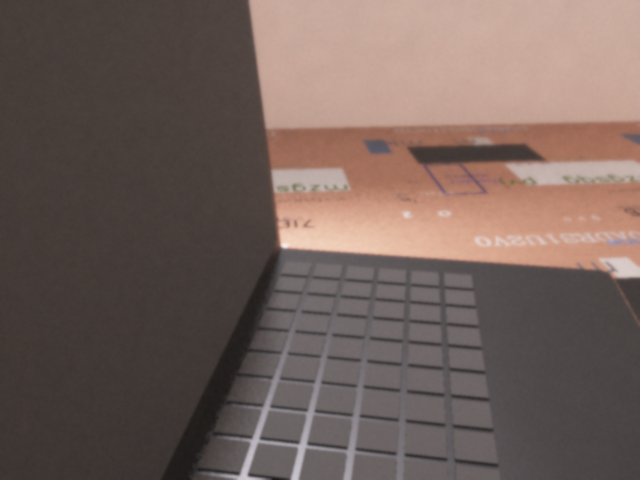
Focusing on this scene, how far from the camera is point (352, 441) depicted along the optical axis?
24.8cm

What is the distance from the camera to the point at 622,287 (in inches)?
15.07

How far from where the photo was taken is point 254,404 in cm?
26.6

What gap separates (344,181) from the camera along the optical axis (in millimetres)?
548

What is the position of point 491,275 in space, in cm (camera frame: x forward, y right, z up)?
(37.1, 10.1, -2.1)

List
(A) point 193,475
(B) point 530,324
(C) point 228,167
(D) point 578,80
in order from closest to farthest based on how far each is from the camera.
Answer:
(A) point 193,475
(C) point 228,167
(B) point 530,324
(D) point 578,80

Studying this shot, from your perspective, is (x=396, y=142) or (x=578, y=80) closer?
(x=396, y=142)

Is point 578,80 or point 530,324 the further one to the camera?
point 578,80

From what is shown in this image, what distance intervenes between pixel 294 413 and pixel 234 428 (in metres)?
0.025

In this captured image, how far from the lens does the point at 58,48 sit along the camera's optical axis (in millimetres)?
163

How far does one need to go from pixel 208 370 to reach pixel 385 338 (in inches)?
3.57

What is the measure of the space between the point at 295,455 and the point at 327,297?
118 mm

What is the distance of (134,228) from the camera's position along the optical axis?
203mm

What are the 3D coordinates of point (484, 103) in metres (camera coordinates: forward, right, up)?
(0.710, 0.186, 0.155)

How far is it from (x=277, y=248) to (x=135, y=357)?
0.198m

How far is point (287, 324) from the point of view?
1.052 feet

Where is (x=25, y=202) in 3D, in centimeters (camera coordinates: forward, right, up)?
(14.9, -7.0, 0.9)

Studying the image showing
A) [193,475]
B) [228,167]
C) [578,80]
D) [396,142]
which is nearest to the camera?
[193,475]

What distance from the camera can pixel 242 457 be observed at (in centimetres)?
23.8

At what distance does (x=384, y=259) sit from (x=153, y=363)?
0.201 m

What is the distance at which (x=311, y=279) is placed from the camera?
0.365m

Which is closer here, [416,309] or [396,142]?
[416,309]

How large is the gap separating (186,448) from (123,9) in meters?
0.161
